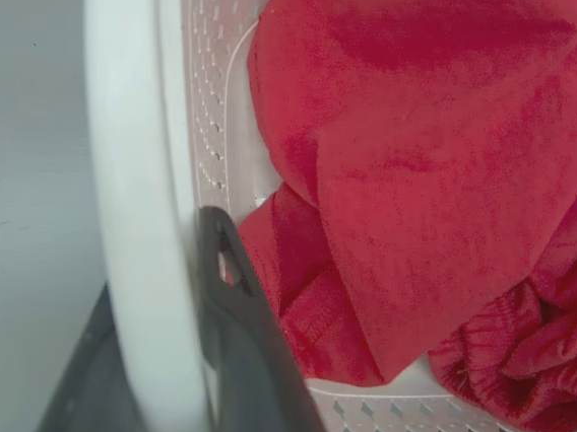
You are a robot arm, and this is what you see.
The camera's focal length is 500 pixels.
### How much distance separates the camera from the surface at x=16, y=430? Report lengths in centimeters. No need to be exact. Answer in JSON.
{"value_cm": 32}

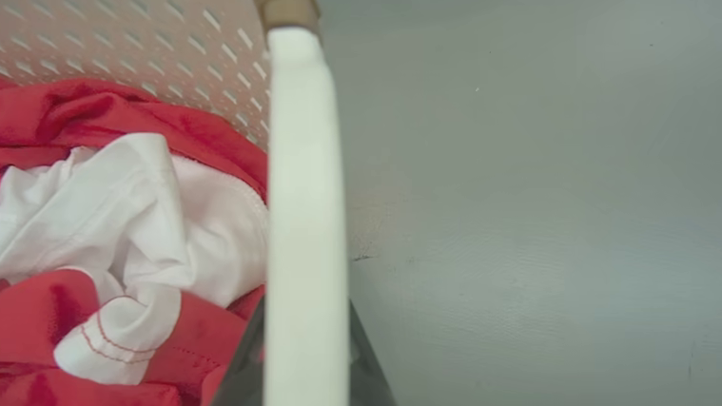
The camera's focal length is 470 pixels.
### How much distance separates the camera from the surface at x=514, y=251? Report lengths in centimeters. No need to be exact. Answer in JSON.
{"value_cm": 35}

